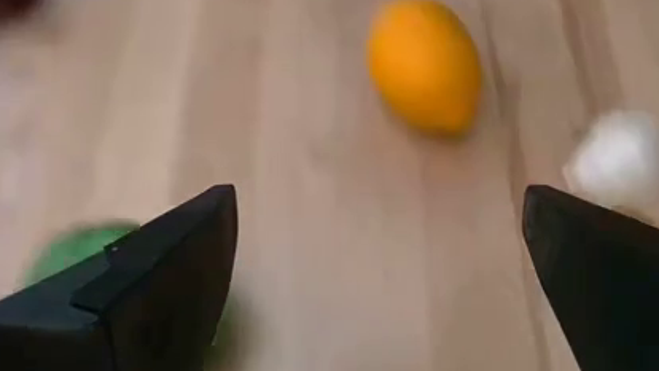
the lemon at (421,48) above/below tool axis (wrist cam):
0.2 in up.
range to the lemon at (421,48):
10.2 in.
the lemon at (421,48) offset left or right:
1.3 in right.
